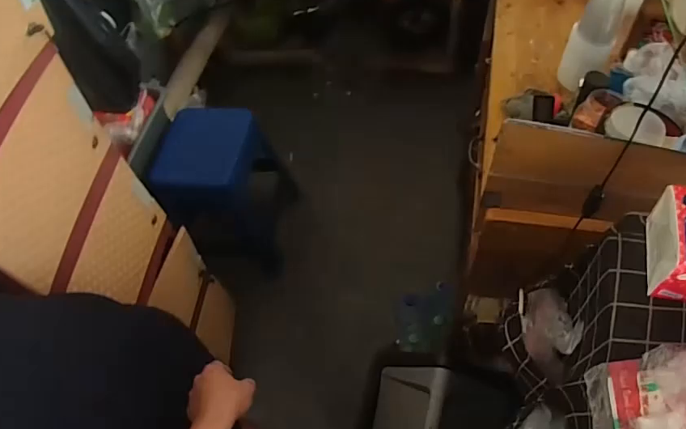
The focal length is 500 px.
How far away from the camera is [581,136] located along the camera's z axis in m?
0.545

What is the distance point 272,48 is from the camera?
6.959 ft

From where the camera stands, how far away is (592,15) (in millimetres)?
807

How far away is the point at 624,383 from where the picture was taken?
0.408m

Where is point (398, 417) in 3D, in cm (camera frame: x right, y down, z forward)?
(9.2, 39.0, 90.8)

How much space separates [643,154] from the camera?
536 millimetres

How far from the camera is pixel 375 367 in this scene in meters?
1.014

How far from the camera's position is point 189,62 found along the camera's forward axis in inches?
77.31

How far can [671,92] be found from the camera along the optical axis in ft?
2.247

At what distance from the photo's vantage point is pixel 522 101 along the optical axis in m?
0.892
